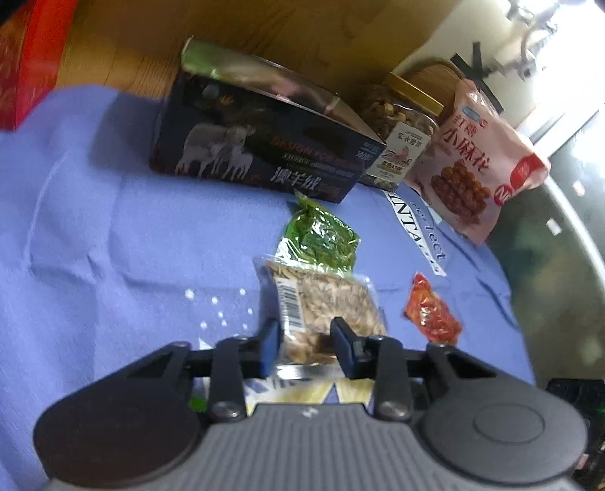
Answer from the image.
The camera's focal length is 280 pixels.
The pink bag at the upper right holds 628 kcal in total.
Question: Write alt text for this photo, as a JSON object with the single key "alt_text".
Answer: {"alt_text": "A black robotic gripper at a clear food packet on a blue cloth, with a dark box, a jar and a pink bag behind"}

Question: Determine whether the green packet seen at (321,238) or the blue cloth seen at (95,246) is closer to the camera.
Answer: the blue cloth

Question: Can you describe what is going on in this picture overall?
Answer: A black two-fingered gripper reaches towards a clear packet of brownish food lying on a blue cloth. Small green and red wrapped items lie nearby, along with a few scattered white bits. Behind them are a dark box with animals printed on it, a jar and a pink snack bag.

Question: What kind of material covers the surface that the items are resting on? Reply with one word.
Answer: Cloth

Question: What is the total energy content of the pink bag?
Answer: 628 kcal

